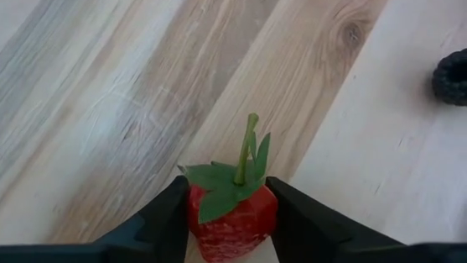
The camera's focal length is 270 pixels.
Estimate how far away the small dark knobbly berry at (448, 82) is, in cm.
11.2
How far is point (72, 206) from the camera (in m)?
0.10
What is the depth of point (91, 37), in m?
0.11
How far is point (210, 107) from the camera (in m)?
0.11
